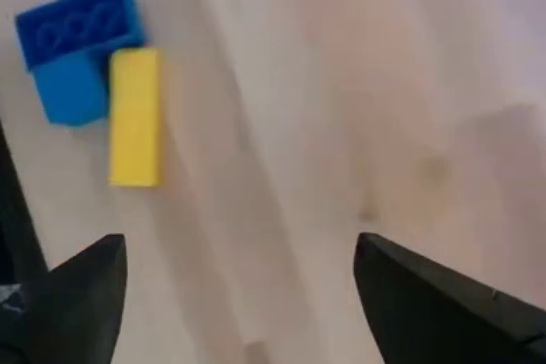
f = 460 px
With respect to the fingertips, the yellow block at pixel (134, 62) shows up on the left side of the frame.
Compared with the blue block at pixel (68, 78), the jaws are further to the right in the image.
